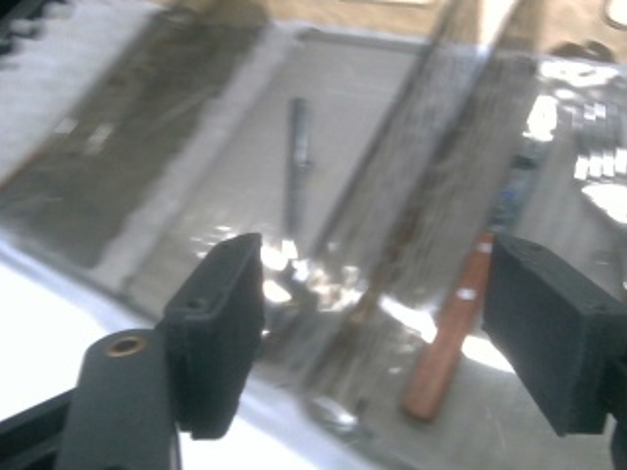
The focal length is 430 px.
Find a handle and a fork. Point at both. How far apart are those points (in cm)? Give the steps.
Handle: pixel (430, 378), depth ≈ 20.1 cm
Fork: pixel (600, 169), depth ≈ 23.4 cm
Offset across the image ≈ 14.6 cm
Depth offset = 23.4 - 20.1 = 3.3 cm
Distance = √(offset across the image² + depth offset²) = √(14.6² + 3.3²) = 15.0 cm
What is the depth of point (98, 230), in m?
0.305
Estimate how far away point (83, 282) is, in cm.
28.7
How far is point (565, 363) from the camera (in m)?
0.071
